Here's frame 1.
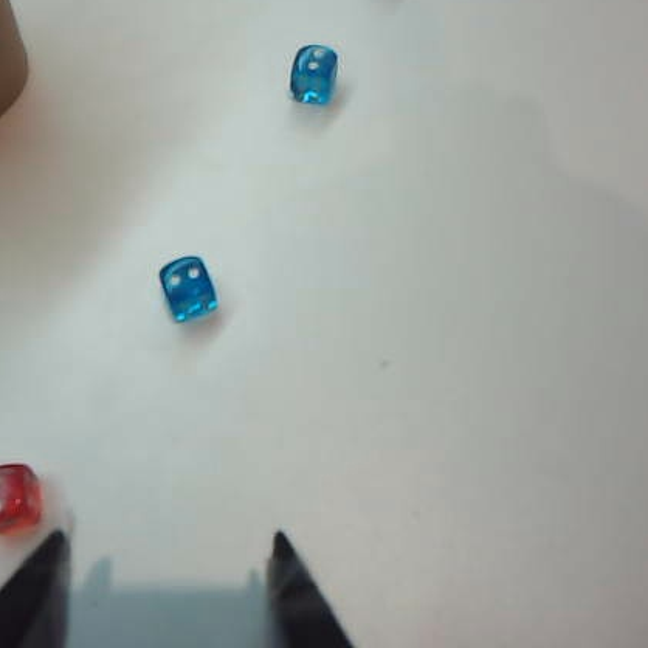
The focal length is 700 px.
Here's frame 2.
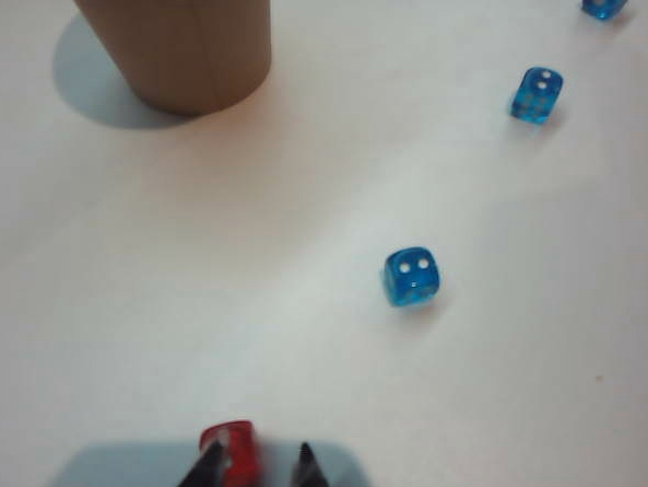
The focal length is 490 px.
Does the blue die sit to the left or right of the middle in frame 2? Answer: Right.
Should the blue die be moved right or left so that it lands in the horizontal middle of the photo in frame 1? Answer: Right.
